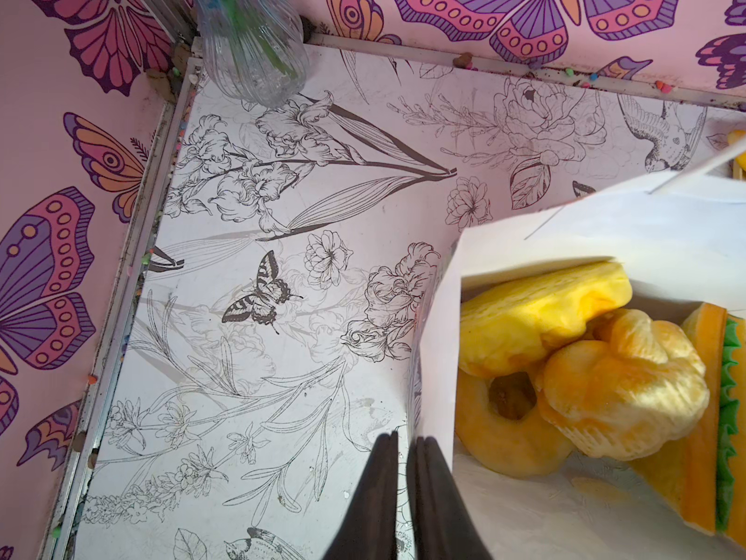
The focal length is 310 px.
| the sandwich forward offset from the gripper tips along the approach axis | 3.8 cm |
| wrist-cam fingertip alignment to the sandwich | 15.8 cm right, then 7.0 cm down |
